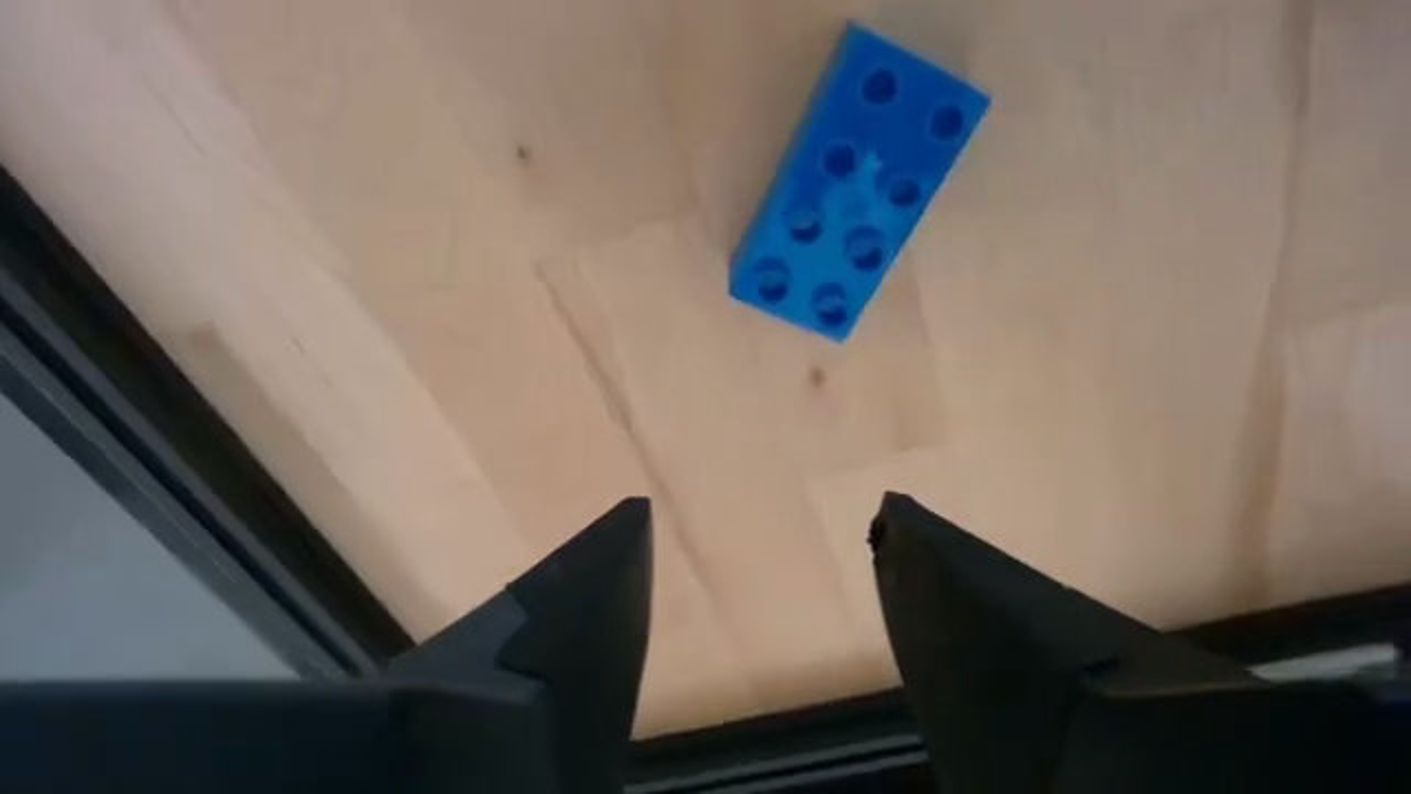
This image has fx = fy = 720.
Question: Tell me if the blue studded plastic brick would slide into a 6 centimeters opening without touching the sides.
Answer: yep

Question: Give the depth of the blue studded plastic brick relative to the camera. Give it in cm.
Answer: roughly 15.3 centimeters

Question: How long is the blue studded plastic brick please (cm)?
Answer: roughly 6.6 centimeters

